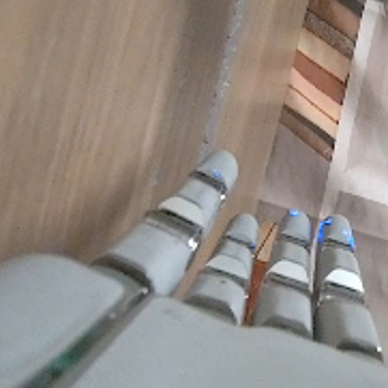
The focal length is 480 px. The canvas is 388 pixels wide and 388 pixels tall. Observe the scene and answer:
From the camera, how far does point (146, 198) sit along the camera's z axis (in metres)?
0.23

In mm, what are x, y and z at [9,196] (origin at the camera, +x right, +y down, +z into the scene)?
(-43, 1, 143)

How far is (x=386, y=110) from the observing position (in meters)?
0.51

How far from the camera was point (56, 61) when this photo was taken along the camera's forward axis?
5.72 inches

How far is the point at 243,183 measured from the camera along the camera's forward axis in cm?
42.5

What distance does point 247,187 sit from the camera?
44.9 centimetres

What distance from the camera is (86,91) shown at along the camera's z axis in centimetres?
16.3

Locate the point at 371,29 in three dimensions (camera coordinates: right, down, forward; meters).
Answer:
(0.197, -0.172, 0.509)

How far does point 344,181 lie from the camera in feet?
1.69

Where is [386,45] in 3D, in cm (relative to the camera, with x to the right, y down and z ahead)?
(21.3, -15.5, 50.5)

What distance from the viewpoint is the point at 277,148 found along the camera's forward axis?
21.01 inches

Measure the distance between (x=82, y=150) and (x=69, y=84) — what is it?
22mm

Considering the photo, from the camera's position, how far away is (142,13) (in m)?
0.18
